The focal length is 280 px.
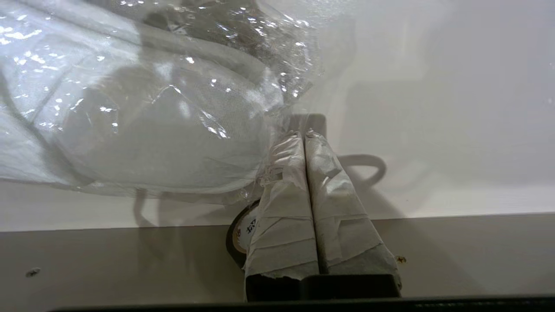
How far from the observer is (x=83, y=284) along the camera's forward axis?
0.633 feet

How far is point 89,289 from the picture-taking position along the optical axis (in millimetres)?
191

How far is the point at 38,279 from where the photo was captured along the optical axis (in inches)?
7.66

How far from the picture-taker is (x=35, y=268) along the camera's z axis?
0.656 ft

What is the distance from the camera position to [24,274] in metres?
0.20

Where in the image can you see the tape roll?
(238, 235)

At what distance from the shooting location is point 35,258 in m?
0.21

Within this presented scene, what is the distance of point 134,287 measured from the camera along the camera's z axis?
0.632ft
